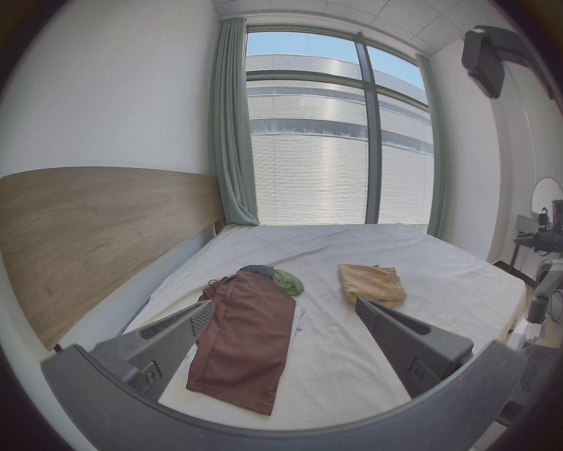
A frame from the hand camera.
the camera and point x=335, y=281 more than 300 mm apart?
Yep
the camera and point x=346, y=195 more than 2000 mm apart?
Nope
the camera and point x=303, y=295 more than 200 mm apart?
Yep
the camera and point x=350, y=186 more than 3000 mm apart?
Nope
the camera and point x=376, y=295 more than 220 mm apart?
Yep
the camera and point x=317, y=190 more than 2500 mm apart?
Nope
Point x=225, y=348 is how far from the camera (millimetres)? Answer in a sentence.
From the viewpoint of this photo, point x=225, y=348 is 267 mm away.
